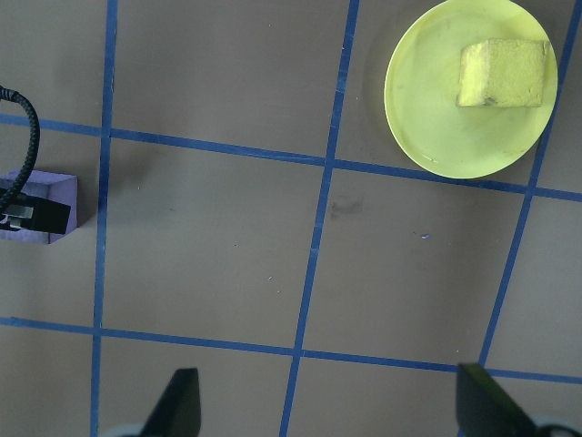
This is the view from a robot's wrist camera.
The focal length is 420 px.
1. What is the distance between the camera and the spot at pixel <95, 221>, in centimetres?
Around 47.3 cm.
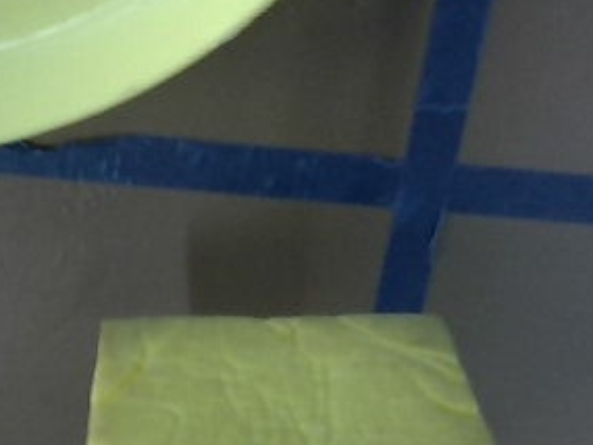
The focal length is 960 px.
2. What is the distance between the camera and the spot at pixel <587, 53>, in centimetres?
Around 18.0 cm.
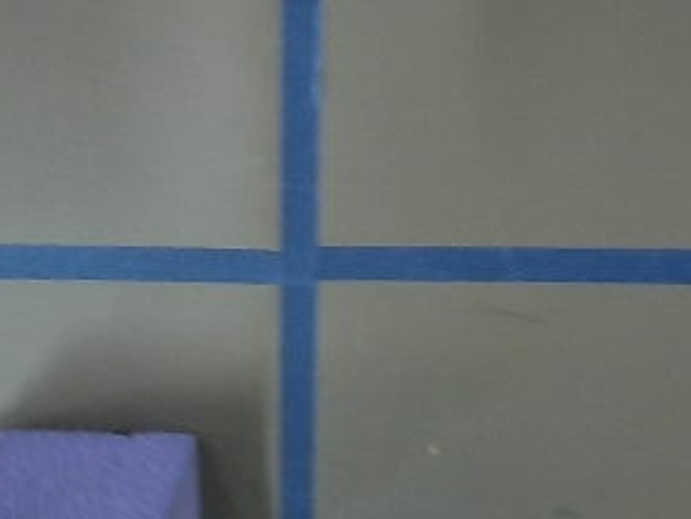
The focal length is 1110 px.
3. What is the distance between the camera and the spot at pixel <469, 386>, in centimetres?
Around 30.5 cm.
